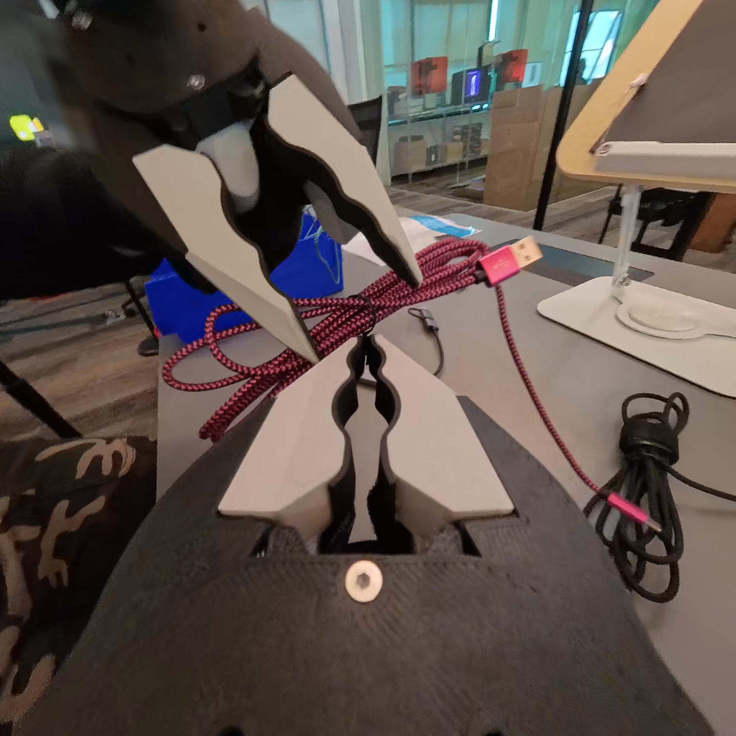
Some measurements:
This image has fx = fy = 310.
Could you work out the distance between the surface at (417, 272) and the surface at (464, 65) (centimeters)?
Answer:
674.8cm.
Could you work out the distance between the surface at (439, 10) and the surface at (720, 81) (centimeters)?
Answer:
641.8cm.
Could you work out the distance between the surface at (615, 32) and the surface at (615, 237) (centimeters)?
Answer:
330.9cm.
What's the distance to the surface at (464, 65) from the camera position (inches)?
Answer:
188.8in.
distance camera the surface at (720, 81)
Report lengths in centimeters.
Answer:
27.1cm.
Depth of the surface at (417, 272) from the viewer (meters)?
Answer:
0.141m.
